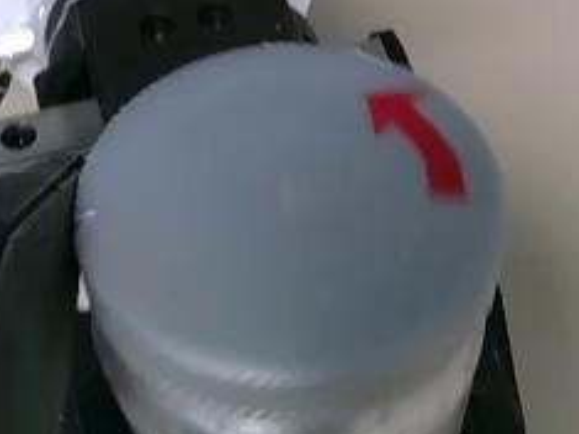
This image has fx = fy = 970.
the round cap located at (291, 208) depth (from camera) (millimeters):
111
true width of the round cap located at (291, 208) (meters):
0.048
